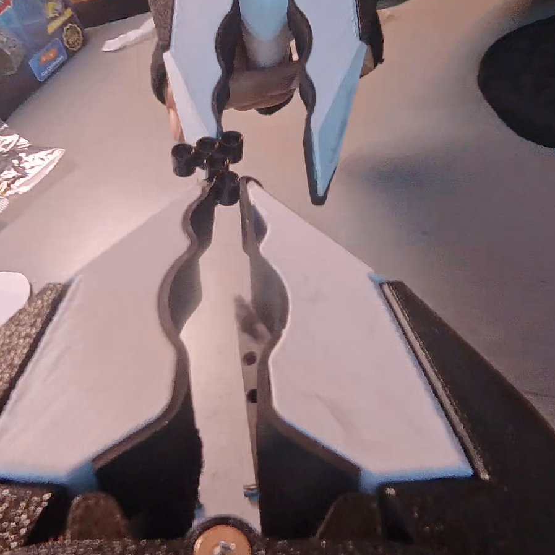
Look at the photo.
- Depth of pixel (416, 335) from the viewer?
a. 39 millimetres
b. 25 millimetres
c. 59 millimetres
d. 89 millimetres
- d.
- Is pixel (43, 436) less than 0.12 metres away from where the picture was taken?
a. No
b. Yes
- b.
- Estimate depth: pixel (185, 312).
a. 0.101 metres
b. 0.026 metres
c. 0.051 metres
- a.
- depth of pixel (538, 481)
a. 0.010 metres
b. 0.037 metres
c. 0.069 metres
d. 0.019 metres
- c.
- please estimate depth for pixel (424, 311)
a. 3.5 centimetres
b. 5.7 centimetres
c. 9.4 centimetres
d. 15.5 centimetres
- c.
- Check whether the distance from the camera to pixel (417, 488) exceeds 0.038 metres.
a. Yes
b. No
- a.
